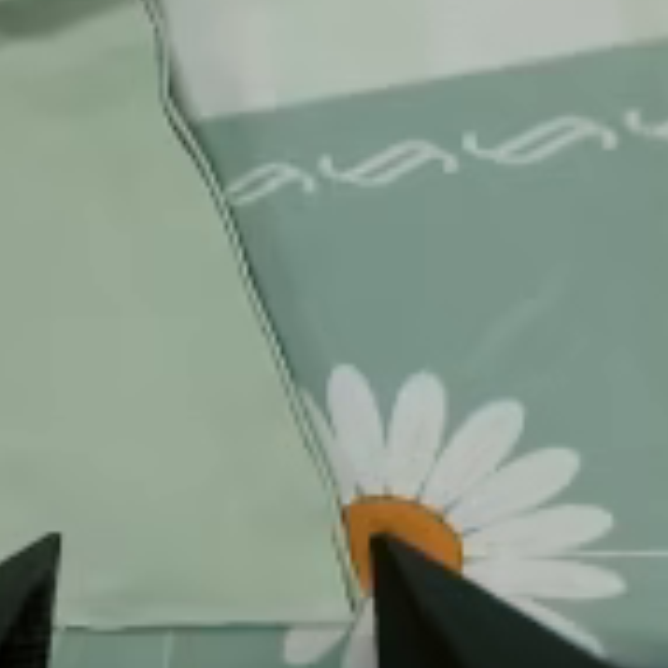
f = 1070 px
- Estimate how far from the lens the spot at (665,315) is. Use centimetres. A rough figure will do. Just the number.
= 27
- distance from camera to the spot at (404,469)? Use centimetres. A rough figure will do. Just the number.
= 31
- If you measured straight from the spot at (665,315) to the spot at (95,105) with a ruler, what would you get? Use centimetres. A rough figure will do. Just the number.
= 16
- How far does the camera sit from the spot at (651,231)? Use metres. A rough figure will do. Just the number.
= 0.26
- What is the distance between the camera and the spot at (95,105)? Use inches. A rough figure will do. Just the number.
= 11
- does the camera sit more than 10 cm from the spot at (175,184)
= Yes.
